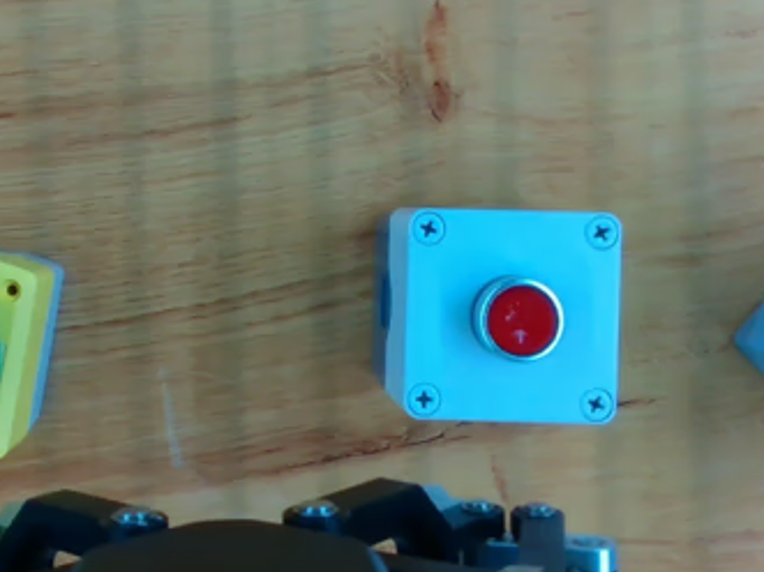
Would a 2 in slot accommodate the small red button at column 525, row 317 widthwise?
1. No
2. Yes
2. Yes
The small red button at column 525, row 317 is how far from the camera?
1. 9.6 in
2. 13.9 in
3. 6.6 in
2. 13.9 in
